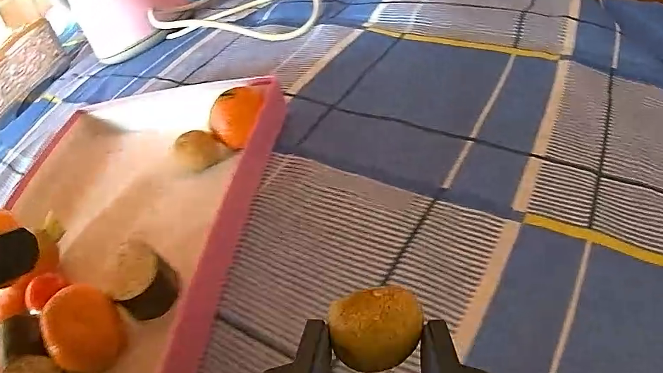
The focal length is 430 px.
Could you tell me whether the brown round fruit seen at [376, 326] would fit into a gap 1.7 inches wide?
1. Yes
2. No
1. Yes
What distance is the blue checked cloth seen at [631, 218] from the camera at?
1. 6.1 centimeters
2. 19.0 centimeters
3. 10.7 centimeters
2. 19.0 centimeters
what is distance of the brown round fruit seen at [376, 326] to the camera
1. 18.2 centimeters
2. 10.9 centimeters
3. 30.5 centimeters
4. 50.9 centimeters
2. 10.9 centimeters
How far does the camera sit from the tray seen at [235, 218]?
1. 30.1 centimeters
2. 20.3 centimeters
2. 20.3 centimeters
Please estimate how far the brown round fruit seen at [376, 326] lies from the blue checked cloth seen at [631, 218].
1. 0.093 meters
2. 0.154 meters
2. 0.154 meters
